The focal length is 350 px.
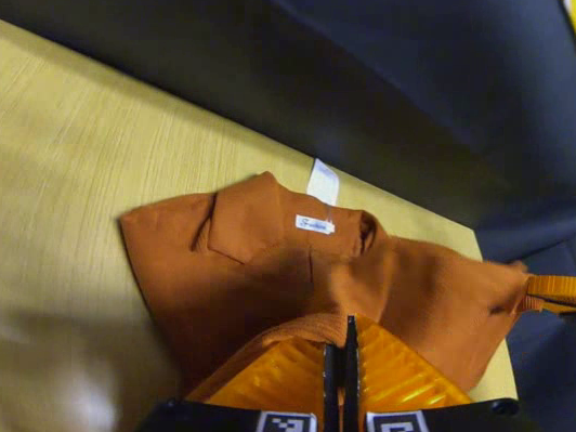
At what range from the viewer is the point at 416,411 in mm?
68

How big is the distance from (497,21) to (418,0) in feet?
0.269

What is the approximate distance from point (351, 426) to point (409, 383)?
0.085 ft

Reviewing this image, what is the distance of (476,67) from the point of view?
258 mm

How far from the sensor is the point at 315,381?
0.094 meters

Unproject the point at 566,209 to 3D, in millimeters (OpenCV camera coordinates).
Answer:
(573, 4, 551)

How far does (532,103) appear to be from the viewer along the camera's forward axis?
0.301 metres

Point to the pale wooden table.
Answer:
[13,213]

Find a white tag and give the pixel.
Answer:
[323, 182]

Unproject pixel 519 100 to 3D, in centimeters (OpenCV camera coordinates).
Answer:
(25.2, -14.0, 29.8)

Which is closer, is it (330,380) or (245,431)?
(245,431)

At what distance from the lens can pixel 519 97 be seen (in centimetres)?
29.5

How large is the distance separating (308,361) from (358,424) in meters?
0.035

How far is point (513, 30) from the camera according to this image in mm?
214

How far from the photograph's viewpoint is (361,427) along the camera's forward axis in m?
0.072

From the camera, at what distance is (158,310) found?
215 millimetres

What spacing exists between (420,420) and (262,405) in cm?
4.1

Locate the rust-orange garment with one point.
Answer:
(262, 267)

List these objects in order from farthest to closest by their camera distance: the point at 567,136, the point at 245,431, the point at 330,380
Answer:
the point at 567,136, the point at 330,380, the point at 245,431

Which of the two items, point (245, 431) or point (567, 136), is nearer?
point (245, 431)
